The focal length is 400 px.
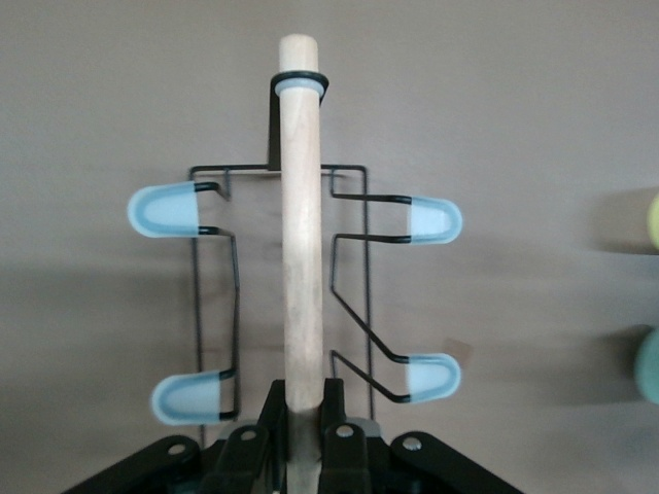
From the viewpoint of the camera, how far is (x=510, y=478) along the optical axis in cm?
39.2

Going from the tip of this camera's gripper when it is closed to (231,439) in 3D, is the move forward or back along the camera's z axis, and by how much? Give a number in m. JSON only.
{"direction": "back", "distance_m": 0.048}

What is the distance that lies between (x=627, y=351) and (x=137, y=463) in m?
0.48

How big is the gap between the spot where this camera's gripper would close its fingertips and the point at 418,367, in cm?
4.9

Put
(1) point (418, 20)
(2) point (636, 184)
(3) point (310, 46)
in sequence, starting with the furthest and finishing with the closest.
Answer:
1. (2) point (636, 184)
2. (1) point (418, 20)
3. (3) point (310, 46)

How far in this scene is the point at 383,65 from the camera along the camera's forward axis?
1.129 feet

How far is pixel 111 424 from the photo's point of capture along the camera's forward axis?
0.31 m

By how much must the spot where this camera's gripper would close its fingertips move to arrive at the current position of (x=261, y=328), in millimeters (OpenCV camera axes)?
(-49, 2, 168)

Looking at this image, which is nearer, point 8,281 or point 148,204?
point 148,204

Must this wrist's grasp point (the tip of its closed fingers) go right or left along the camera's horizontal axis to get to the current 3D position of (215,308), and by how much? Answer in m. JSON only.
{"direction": "left", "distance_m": 0.085}

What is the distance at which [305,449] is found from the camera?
13.5cm

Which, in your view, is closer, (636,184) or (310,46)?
(310,46)

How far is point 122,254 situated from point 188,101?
0.429 feet

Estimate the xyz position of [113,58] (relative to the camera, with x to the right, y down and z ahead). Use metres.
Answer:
(-0.166, -0.147, 0.300)

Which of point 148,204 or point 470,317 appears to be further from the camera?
point 470,317

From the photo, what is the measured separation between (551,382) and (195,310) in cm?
34.8

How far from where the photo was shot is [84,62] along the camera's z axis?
0.30 metres

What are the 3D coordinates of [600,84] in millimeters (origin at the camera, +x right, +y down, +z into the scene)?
(265, -165, 392)

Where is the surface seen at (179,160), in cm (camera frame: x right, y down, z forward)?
(-12.0, -7.2, 31.3)

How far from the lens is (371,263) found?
351 millimetres

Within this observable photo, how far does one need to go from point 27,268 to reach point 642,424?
0.60m

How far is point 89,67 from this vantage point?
29.6cm

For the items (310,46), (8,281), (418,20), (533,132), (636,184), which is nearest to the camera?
(310,46)

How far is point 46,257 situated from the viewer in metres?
0.30

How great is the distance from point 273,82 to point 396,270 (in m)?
0.25

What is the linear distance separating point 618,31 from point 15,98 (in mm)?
534

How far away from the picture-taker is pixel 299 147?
0.13 metres
